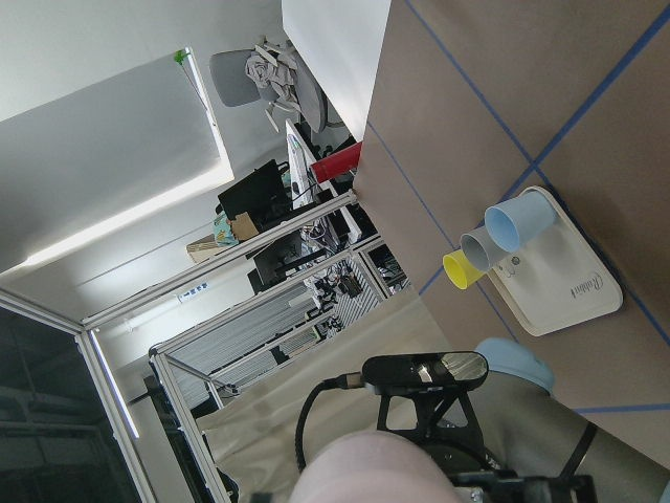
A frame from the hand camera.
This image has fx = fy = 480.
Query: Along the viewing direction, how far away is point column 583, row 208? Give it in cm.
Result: 68.2 centimeters.
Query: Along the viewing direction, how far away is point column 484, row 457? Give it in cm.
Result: 33.4 centimeters.
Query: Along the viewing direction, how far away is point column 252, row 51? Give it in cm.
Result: 293.4 centimeters.
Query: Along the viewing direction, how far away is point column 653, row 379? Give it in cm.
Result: 71.5 centimeters.
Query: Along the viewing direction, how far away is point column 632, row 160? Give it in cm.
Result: 57.0 centimeters.
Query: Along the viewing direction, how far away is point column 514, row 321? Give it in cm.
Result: 101.5 centimeters.
